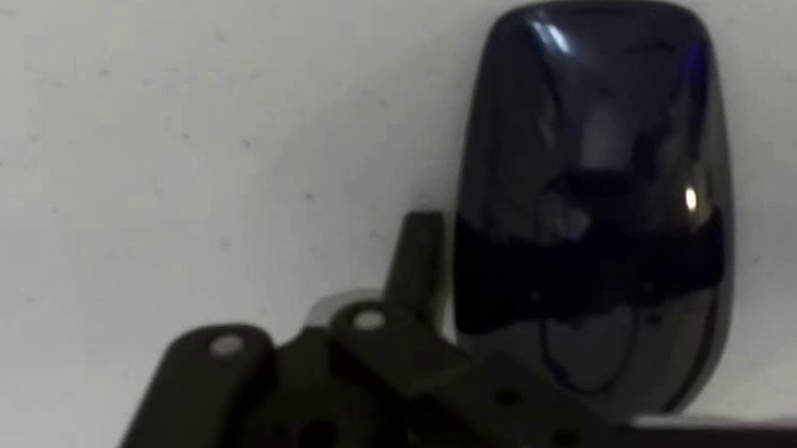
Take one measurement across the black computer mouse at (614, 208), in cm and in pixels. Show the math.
Real size ≈ 5.0 cm
Opposite edges: (456, 203), (732, 213)
Size in pixels = √((732 - 456)² + (213 - 203)²) = 276 px
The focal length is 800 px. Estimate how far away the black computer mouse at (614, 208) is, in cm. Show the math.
Depth = focal length · real size / size in pixels = 800 · 5.0 / 276 = 14.5 cm
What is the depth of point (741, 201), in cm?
15.8
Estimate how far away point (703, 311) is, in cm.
14.7
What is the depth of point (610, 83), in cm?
13.4
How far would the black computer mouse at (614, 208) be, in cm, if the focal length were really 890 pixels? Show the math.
Depth = focal length · real size / size in pixels = 890 · 5.0 / 276 = 16.1 cm
